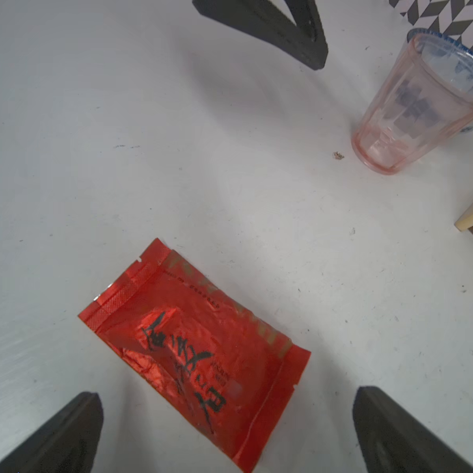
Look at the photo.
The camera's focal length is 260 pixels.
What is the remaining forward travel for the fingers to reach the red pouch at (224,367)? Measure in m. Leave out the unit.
0.027
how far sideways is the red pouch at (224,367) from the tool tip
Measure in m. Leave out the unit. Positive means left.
-0.007
